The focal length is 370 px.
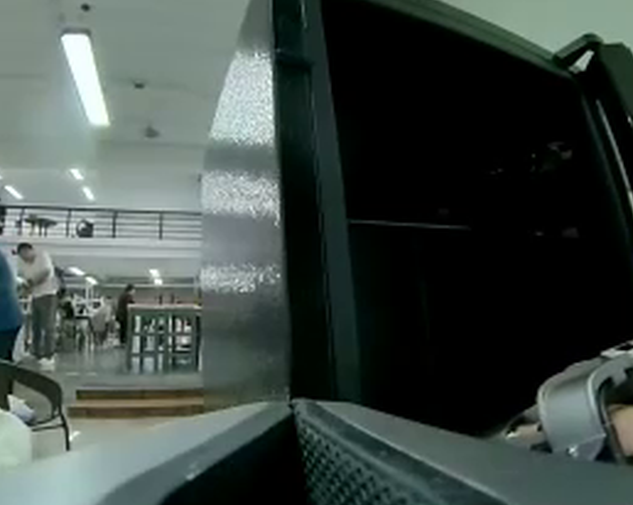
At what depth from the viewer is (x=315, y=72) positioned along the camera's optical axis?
0.642 ft

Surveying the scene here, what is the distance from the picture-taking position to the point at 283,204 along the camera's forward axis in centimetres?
16.7

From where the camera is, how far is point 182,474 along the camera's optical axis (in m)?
0.067

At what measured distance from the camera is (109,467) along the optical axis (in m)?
0.065

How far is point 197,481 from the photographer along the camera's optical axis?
6.8 cm

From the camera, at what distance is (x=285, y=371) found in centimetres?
15.6

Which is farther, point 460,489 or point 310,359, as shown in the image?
point 310,359

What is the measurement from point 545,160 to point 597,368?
327 mm

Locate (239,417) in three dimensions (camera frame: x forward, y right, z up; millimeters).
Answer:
(96, -21, -46)

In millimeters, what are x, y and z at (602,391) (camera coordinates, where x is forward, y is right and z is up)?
(132, 120, -59)

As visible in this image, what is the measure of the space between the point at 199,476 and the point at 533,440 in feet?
0.610

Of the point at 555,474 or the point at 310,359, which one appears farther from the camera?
the point at 310,359

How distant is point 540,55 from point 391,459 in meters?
0.440

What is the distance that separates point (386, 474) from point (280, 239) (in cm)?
11.2

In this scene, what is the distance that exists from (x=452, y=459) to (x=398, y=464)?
1.2 cm

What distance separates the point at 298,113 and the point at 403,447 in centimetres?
16.0

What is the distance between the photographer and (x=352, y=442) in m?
0.084

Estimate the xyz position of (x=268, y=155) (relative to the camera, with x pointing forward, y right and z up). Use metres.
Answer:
(0.186, -0.025, 0.050)

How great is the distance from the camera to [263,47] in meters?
0.206

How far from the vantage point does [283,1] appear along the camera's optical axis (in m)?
0.209

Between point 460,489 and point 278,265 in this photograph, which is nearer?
point 460,489
